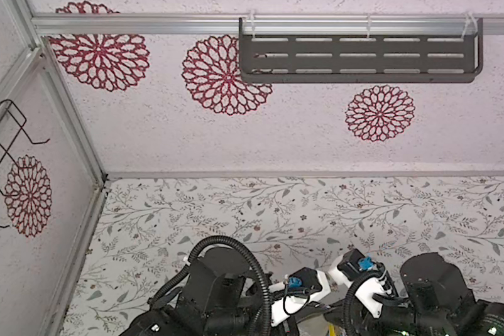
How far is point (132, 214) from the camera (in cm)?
116.0
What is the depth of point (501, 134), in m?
1.192
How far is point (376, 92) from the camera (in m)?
1.101
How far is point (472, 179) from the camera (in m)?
1.236
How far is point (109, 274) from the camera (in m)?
1.053
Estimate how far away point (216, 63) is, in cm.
103.8
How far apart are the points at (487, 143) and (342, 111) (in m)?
0.400
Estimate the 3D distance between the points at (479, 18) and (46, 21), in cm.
86.2
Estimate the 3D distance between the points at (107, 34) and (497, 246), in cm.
98.6
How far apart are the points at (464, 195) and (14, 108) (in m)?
1.011
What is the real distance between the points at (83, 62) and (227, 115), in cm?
33.1
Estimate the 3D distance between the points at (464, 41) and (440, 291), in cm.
63.0
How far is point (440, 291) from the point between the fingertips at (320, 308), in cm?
21.2
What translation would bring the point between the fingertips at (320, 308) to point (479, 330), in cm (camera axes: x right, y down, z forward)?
17.6, -0.6, -16.2
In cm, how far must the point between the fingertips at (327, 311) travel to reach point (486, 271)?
50.3
